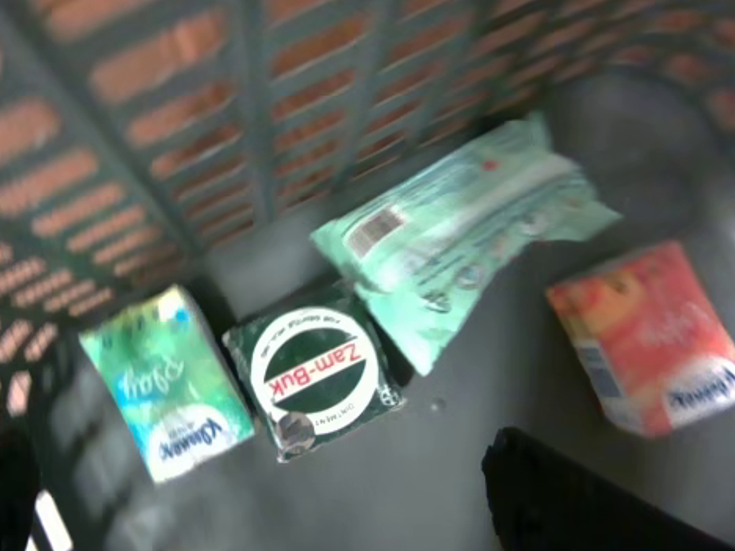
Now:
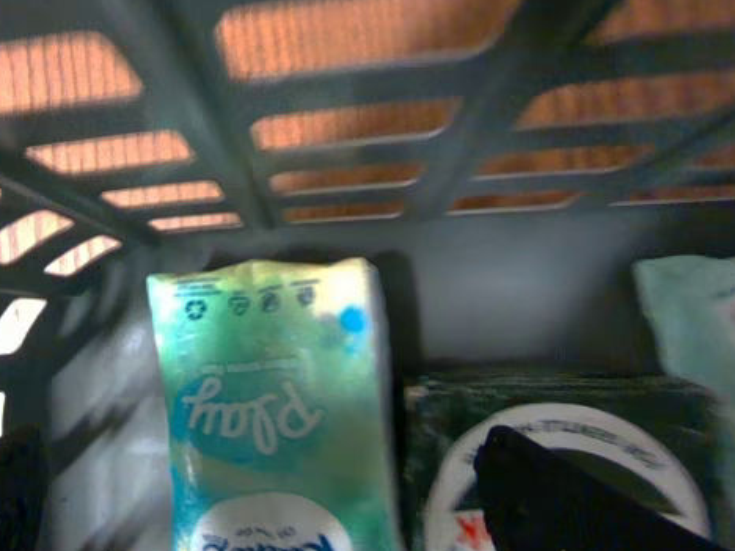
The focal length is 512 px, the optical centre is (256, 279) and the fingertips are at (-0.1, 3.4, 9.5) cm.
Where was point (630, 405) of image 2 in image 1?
[318, 299]
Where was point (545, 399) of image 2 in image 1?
[283, 313]
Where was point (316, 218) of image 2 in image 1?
[148, 276]
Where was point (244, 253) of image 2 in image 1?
[124, 308]
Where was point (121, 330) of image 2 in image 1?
[76, 377]
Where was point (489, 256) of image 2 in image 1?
[243, 259]
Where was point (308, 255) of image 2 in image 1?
[153, 294]
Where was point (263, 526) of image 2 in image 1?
[179, 427]
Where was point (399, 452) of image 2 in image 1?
[231, 367]
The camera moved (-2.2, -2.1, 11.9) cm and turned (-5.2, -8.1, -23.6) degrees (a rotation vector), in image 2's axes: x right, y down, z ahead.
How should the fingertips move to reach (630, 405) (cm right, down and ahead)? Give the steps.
Match in image 1: (318, 299)
Lens distortion: small
Without the rotation = (318, 299) rotated by (5.2, 8.1, 23.6) degrees = (387, 292)
Disparity in x = 387 − 630 = -243 px
Pixels from centre = 387 − 256 = 131 px
Depth = (focal length × move right − pixels from centre × move ahead) / disparity = (512 × (-2.2) − 131 × 11.9) / (-243) = (-1126.4 − 1558.9) / (-243) = -2685.3 / (-243) = 11.1 cm
Right of the camera = (x − centre x) × depth / focal length = (630 − 256) × 11.1 / 512 = 8.1 cm
Down from the camera = (y − centre y) × depth / focal length = (405 − 279) × 11.1 / 512 = 2.7 cm
Offset = (right, down, depth) − fingertips = (8.1, 2.7, 11.1) − (-0.1, 3.4, 9.5) = (8.2, -0.7, 1.6) cm
Between the fingers? no
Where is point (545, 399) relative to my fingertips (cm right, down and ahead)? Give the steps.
Match in image 1: (283, 313)
Lens distortion: small
Without the rotation = (283, 313) rotated by (5.2, 8.1, 23.6) degrees = (348, 291)
Disparity in x = 348 − 545 = -197 px
Pixels from centre = 348 − 256 = 92 px
Depth = (focal length × move right − pixels from centre × move ahead) / disparity = (512 × (-2.2) − 92 × 11.9) / (-197) = (-1126.4 − 1094.8) / (-197) = -2221.2 / (-197) = 11.3 cm
Right of the camera = (x − centre x) × depth / focal length = (545 − 256) × 11.3 / 512 = 6.4 cm
Down from the camera = (y − centre y) × depth / focal length = (399 − 279) × 11.3 / 512 = 2.6 cm
Offset = (right, down, depth) − fingertips = (6.4, 2.6, 11.3) − (-0.1, 3.4, 9.5) = (6.5, -0.8, 1.8) cm
Between the fingers? no
